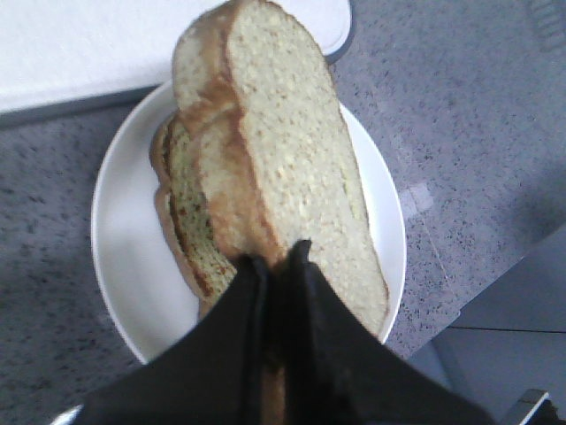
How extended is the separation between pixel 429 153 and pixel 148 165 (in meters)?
0.214

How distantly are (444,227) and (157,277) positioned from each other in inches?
8.49

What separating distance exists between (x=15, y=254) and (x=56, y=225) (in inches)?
0.77

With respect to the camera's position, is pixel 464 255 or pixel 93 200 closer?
pixel 93 200

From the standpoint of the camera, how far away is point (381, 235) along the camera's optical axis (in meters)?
0.275

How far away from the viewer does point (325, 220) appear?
14.1 cm

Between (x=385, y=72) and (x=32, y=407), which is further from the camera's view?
(x=385, y=72)

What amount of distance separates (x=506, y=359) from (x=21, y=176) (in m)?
1.229

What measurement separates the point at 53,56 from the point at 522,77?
406 millimetres

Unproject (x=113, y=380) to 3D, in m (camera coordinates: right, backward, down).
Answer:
(-0.076, -0.196, 0.084)

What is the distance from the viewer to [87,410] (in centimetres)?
5.3

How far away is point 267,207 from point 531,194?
0.359 m

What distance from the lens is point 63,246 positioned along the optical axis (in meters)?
0.195

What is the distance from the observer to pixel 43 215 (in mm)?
194

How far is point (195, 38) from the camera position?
0.397 feet

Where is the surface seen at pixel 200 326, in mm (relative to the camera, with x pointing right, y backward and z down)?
(-16, -83, 25)

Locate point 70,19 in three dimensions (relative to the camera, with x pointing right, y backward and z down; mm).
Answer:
(-101, -208, -82)

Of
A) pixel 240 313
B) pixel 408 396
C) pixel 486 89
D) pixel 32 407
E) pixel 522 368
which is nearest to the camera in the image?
pixel 408 396

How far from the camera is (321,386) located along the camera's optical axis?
70 millimetres

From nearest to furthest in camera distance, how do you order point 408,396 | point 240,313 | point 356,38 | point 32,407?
point 408,396, point 240,313, point 32,407, point 356,38

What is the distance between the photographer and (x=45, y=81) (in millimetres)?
199

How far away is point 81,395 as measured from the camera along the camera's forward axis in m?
0.188

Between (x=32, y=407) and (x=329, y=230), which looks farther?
(x=32, y=407)
